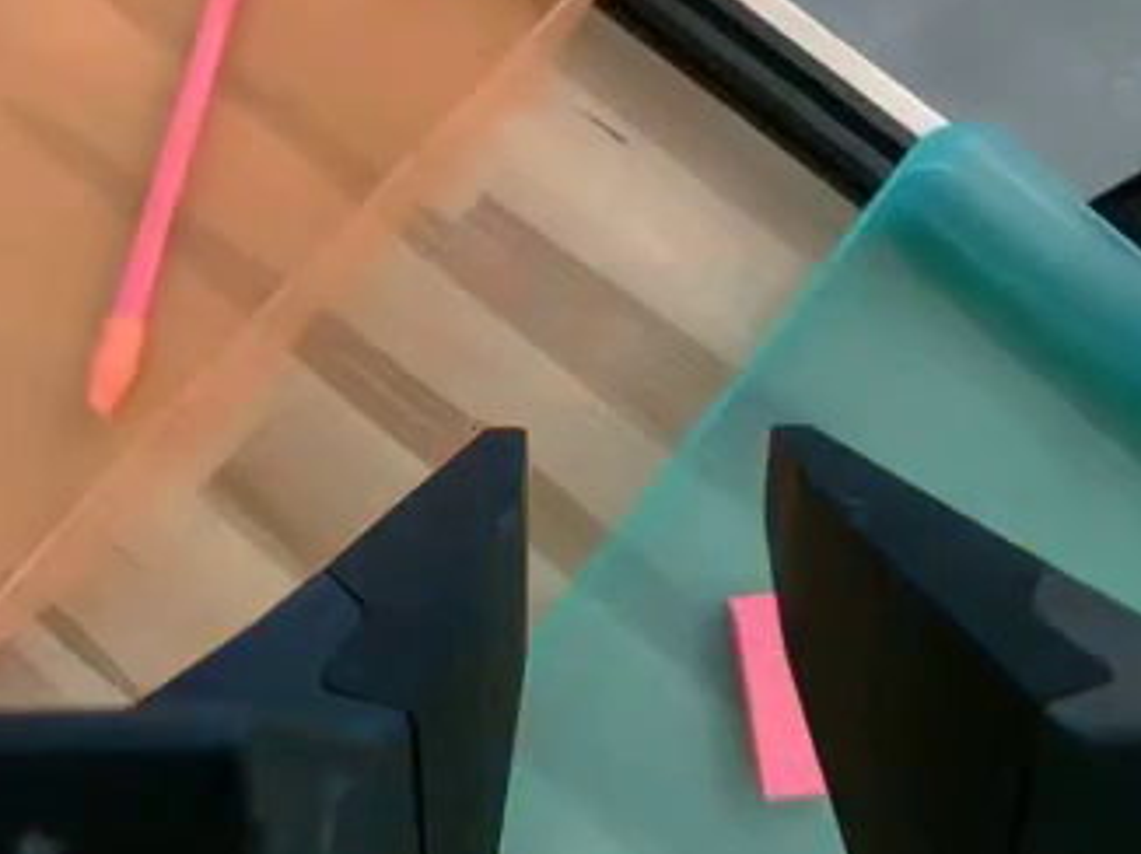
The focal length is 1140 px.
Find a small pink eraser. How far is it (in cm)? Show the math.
Location: (792, 782)
Edges: (754, 596), (794, 795)
Apparent span = √((794 − 754)² + (795 − 596)²) = 203 px
Real span ≈ 4.9 cm
Distance = focal length × real span / apparent span = 1140 × 4.9 / 203 = 27.5 cm
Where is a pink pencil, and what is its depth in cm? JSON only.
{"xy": [117, 365], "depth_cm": 29.7}
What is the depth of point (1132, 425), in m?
0.33
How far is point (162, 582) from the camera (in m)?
0.29
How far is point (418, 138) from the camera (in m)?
0.33
